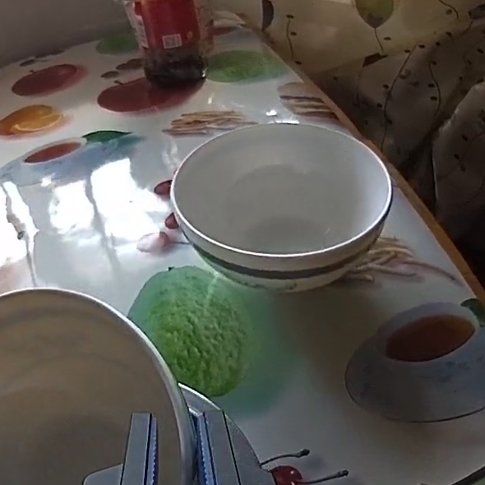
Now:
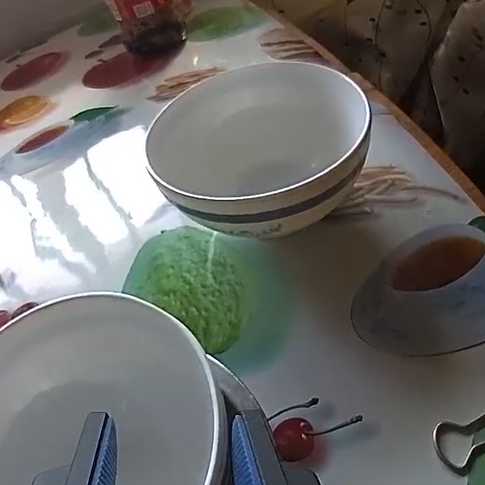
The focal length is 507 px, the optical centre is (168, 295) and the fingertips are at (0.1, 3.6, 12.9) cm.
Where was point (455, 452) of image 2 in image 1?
out of view
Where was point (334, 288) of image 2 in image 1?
[331, 348]
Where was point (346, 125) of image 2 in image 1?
[367, 199]
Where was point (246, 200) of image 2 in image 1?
[266, 258]
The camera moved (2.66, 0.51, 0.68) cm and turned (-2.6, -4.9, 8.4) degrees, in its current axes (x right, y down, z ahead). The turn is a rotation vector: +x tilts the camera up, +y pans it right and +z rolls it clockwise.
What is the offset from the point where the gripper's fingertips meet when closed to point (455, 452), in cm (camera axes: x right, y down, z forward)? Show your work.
In image 1: out of view, so can't triangulate
Depth by eye ≈ 16.3 cm
Right of the camera ≈ 10.9 cm
Down from the camera ≈ 5.9 cm
Offset = (right, down, depth) - fingertips = (10.9, 5.9, 16.3) - (0.1, 3.6, 12.9) = (10.8, 2.3, 3.4) cm
Between the fingers? no
